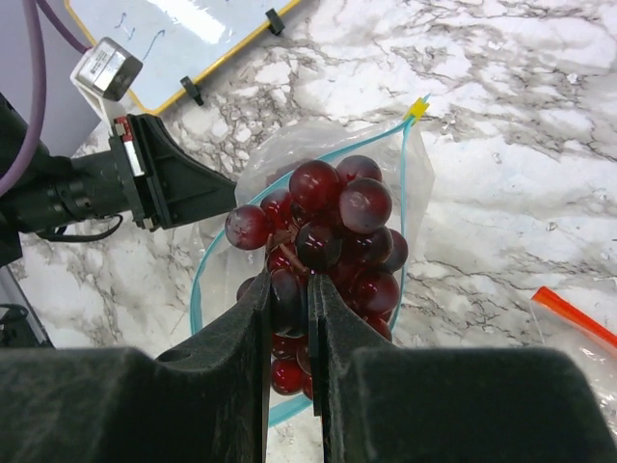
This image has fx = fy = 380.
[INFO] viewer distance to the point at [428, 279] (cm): 33
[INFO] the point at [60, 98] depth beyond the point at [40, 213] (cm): 28
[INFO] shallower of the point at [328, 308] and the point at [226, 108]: point at [328, 308]
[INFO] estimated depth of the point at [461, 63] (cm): 40
